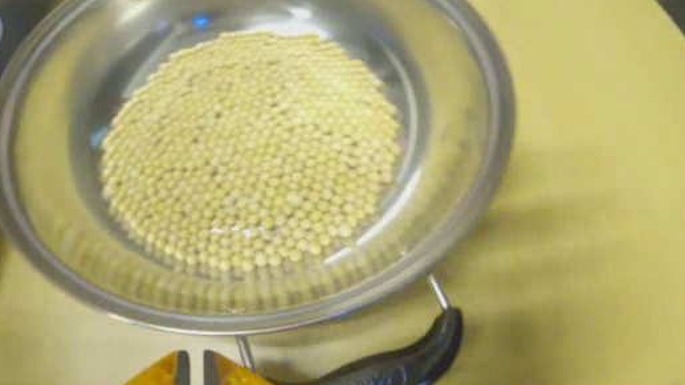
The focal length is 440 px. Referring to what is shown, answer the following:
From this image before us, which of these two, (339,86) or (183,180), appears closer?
(183,180)

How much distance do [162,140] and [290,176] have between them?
8.9 cm

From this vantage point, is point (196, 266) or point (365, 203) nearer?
point (196, 266)

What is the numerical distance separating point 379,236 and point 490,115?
8.9 centimetres

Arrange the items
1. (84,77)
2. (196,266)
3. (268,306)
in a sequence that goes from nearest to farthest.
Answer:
1. (268,306)
2. (196,266)
3. (84,77)

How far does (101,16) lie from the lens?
0.233 m

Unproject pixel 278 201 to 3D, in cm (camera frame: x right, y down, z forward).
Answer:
(-3.6, 0.6, 23.8)

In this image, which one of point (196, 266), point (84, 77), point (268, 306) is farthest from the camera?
point (84, 77)

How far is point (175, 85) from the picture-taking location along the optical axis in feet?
0.888

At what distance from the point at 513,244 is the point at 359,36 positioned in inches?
7.14

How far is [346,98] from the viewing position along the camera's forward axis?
0.902 ft

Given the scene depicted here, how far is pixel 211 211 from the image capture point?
23.2 cm

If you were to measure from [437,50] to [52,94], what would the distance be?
9.46 inches

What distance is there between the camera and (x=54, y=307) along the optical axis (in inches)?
7.99

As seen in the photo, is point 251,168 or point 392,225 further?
point 251,168

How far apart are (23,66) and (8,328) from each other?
19.4 centimetres

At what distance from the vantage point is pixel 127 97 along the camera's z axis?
262 millimetres

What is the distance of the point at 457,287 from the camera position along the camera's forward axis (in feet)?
0.729

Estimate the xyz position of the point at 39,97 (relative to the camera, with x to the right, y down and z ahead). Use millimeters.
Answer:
(-179, -68, 203)

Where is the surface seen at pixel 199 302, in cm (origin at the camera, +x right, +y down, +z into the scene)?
(-5.9, 5.5, 17.0)

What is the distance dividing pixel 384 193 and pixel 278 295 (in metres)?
0.094

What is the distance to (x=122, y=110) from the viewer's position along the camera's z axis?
0.845ft

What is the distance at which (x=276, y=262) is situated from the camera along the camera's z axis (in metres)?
0.219
